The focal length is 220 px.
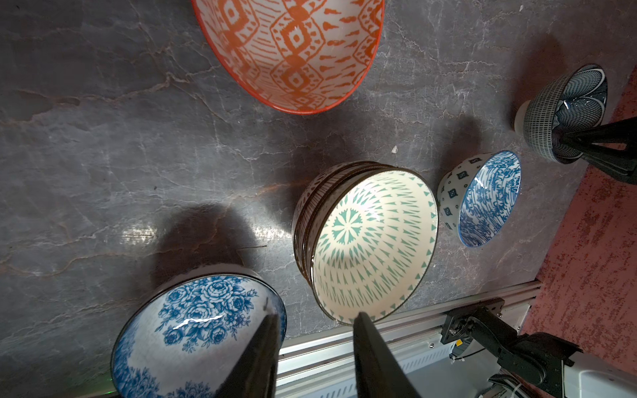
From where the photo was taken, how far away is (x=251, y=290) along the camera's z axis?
0.695 ft

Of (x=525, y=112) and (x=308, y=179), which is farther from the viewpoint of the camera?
(x=525, y=112)

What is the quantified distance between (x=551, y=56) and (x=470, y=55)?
0.189m

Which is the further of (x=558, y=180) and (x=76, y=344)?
(x=558, y=180)

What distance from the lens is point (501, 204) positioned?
1.017 ft

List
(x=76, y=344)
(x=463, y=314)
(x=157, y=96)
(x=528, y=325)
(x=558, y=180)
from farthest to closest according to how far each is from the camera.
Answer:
(x=528, y=325)
(x=558, y=180)
(x=463, y=314)
(x=76, y=344)
(x=157, y=96)

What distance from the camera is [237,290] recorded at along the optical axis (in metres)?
0.212

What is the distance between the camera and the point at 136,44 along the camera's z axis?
0.144 m

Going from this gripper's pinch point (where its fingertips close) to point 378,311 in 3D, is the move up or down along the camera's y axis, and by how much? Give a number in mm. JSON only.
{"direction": "down", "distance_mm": 36}

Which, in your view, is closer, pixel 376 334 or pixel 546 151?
pixel 376 334

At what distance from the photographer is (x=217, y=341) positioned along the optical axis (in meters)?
0.212

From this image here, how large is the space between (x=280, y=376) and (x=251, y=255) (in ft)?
0.586

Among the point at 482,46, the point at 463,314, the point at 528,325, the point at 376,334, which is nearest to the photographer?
the point at 376,334

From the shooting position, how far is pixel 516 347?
36.0 centimetres

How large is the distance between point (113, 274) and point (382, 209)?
22.9 centimetres

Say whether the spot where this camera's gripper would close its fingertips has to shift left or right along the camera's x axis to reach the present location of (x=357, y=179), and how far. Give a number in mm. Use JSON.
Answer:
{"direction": "right", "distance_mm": 27}

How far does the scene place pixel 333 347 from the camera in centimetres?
31.7

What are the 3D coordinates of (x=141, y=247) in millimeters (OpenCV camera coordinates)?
(-139, 37, 179)

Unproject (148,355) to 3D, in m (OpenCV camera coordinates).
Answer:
(-0.129, 0.113, 0.171)

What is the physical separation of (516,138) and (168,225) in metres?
0.492

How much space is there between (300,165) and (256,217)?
2.47 inches

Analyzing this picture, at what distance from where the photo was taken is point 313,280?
0.466 ft

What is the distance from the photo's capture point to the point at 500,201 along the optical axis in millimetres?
311

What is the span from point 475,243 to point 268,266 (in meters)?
0.267

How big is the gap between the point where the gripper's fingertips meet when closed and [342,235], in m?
0.117

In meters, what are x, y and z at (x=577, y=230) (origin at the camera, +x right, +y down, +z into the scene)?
(0.662, 0.077, 0.564)

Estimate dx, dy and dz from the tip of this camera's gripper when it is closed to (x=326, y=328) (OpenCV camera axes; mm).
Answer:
(15, 114, 204)
